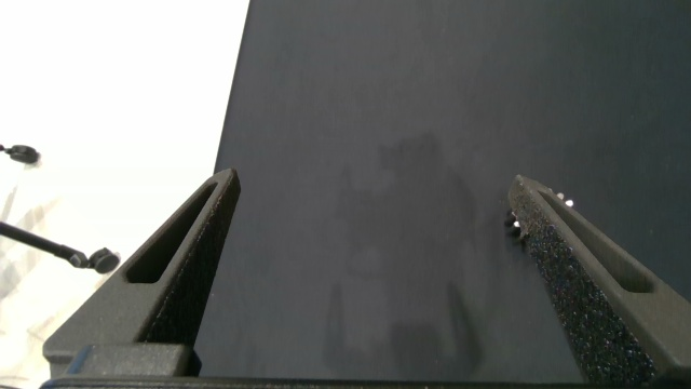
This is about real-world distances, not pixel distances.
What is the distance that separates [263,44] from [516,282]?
0.40m

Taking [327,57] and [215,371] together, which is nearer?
[215,371]

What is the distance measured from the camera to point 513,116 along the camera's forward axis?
35.8 cm

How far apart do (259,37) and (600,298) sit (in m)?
0.47

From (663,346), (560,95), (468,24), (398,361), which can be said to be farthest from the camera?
(468,24)

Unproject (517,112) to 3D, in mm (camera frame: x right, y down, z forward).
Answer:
(177, -83, 358)

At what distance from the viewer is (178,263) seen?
8.1 cm

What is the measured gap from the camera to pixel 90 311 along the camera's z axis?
0.07 meters

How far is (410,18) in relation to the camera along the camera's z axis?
1.376 feet

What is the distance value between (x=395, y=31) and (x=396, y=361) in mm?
359

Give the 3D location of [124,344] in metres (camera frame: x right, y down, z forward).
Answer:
(-0.041, 0.028, 0.064)

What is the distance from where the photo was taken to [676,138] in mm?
322

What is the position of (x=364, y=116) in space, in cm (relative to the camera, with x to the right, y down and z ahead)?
(2.1, -8.6, 38.7)

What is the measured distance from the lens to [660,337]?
0.07 metres

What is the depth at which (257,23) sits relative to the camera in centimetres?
46.0

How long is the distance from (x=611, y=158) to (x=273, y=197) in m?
0.33

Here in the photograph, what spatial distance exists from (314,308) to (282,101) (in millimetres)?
236

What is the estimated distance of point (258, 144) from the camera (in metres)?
0.40

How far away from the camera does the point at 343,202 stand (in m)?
0.36

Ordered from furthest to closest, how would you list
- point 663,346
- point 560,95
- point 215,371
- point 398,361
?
point 560,95 → point 215,371 → point 398,361 → point 663,346

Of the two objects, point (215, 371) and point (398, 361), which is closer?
point (398, 361)

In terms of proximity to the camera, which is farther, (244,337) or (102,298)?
(244,337)

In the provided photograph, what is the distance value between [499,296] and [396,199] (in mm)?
127
